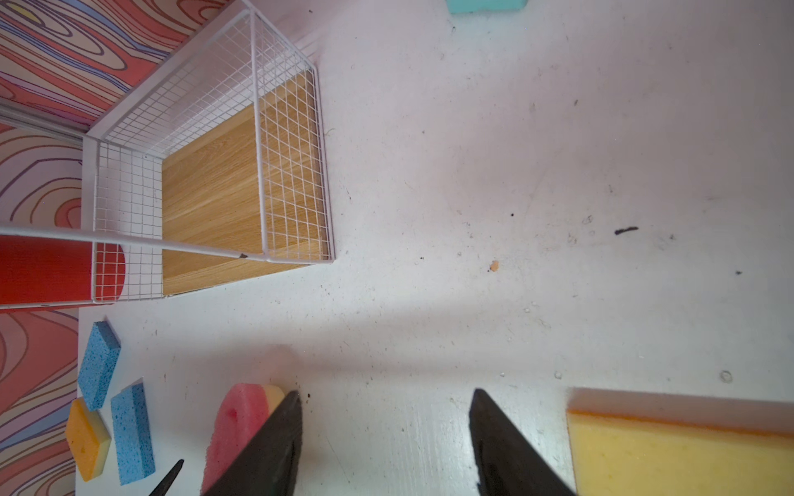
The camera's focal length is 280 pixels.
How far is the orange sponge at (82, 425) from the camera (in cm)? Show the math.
Physical span ≈ 12.8 cm
Edge pixels: (72, 401), (102, 471)
Span in the image = √((102 - 72)² + (471 - 401)²) = 76 px
Distance from the camera = focal length · physical span / span in the image = 280 · 12.8 / 76 = 47.2 cm
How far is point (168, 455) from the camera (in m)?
0.384
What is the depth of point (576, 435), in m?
0.164
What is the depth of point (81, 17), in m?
0.419
